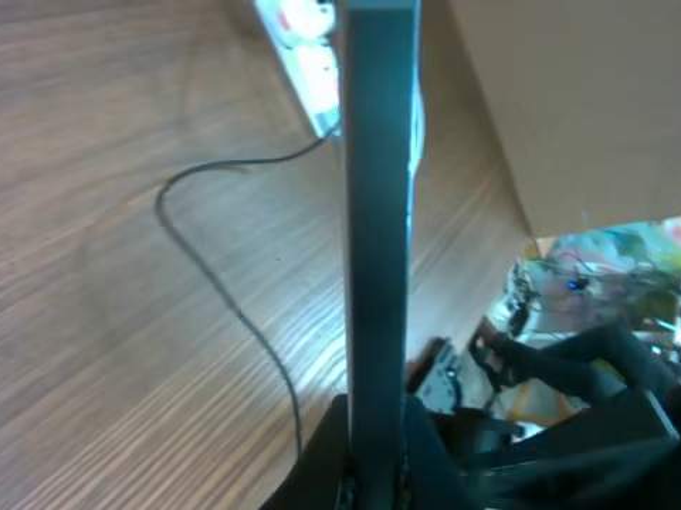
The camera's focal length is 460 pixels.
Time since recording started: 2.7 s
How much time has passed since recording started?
2.7 seconds have passed since recording started.
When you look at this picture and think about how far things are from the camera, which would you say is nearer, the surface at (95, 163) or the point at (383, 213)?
The point at (383, 213)
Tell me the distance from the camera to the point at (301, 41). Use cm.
48.0 cm
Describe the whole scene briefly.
A brown wood-grain surface fills much of the view, with a thin dark cable curving across it towards a white object at the top. A dark upright bar crosses the middle, with black parts at the bottom. The right side shows a plain beige area and a blurry, colorful cluttered background.
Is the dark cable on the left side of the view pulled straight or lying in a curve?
The dark cable is lying in a loose curve.
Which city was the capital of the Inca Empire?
Cusco was the capital of the Inca Empire.
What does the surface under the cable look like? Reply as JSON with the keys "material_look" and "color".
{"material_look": "wood grain", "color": "brown"}
